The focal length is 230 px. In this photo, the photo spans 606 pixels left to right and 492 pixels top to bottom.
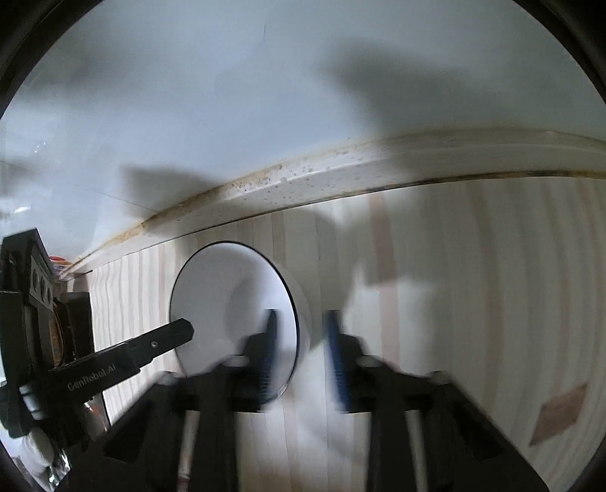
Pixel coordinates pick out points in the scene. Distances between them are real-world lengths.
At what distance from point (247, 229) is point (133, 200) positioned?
0.122 meters

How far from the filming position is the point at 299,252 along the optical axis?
185 mm

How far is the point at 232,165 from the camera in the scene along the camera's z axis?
15.6cm

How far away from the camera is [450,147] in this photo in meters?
0.118

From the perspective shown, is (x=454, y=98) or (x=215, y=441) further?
(x=454, y=98)

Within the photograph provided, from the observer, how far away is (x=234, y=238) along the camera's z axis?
210 mm

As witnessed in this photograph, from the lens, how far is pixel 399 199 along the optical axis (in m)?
0.160

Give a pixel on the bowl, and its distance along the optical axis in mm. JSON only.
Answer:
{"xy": [231, 303], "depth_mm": 188}

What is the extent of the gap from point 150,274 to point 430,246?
1.036ft

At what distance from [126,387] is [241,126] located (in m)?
0.450

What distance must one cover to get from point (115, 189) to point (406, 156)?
0.772 feet

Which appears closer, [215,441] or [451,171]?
[215,441]

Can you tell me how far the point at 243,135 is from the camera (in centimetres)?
12.6

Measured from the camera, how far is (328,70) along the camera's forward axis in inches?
3.22

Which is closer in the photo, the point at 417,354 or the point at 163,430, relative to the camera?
the point at 163,430

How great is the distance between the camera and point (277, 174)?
158 mm

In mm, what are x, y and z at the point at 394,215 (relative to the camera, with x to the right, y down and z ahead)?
(67, -30, 160)

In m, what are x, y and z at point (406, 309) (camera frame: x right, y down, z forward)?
(0.073, 0.036, 0.149)
